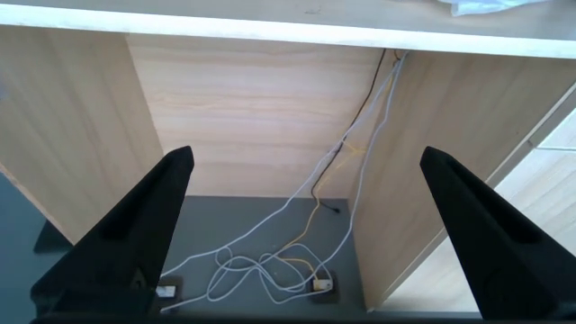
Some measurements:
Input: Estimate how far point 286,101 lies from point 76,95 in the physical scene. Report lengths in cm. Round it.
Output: I'd say 54 cm.
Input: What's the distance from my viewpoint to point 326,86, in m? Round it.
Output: Roughly 0.90 m from the viewpoint.
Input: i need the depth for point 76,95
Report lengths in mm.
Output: 610 mm from the camera.
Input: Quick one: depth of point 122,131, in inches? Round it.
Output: Close to 31 in.
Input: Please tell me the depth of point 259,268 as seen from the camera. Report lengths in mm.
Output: About 1105 mm.
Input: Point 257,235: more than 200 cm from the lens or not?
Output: no
